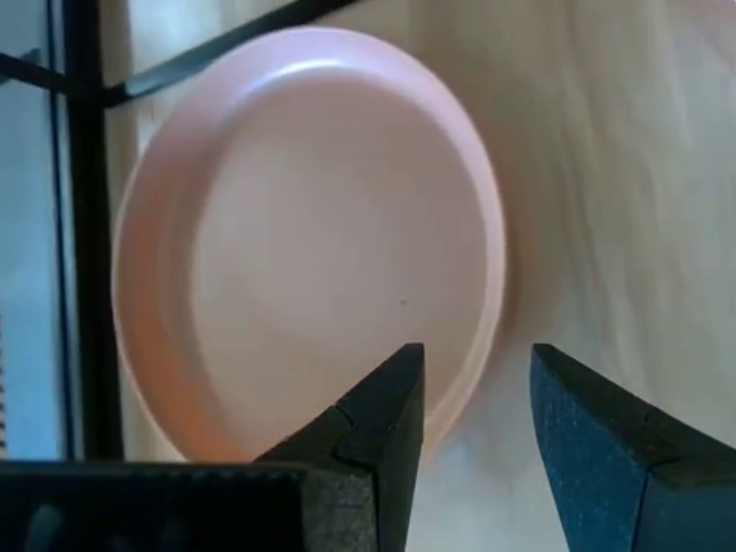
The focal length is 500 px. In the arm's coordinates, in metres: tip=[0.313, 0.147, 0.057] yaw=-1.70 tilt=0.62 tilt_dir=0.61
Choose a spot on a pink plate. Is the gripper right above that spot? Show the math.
Pink plate: at (310, 252)
Spot straight below the gripper: (555, 351)
Error right in the image ≈ -0.101 m
Error up in the image ≈ 0.040 m
Image right, in the arm's axes = (cos(yaw), sin(yaw)) = (cos(-1.70), sin(-1.70)) = (-0.129, -0.992)
Image up, in the arm's axes = (-sin(yaw), cos(yaw)) = (0.992, -0.129)
Move = error right × image right + error up × image up = -0.101 × (-0.129, -0.992) + 0.040 × (0.992, -0.129) = (0.053, 0.095) m
New position = tip + move = (0.313, 0.147) + (0.053, 0.095) = (0.366, 0.242) m
Length of the move = √(0.053² + 0.095²) = 0.109 m
Lined up (within 0.02 m)? 0.109 ≥ 0.02, so no
